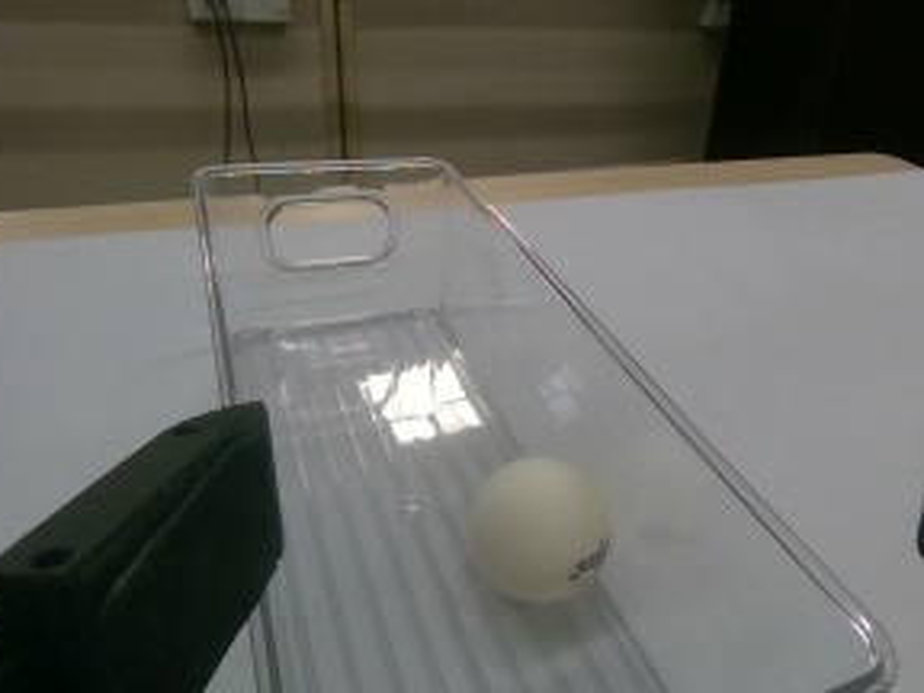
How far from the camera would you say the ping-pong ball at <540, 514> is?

18.4cm

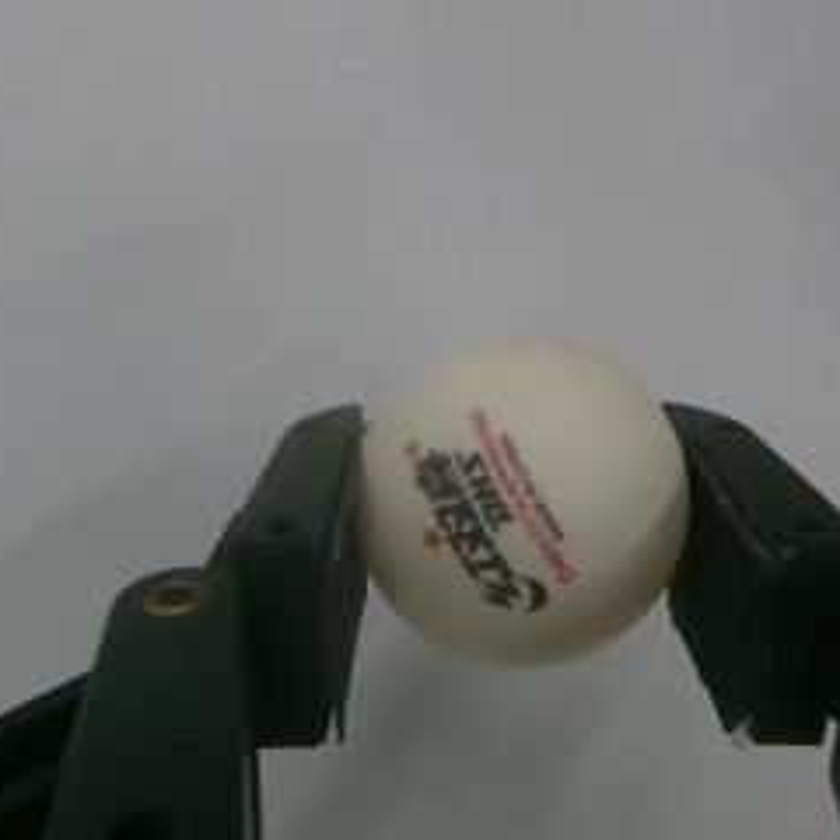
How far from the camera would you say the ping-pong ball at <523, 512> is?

6.9cm

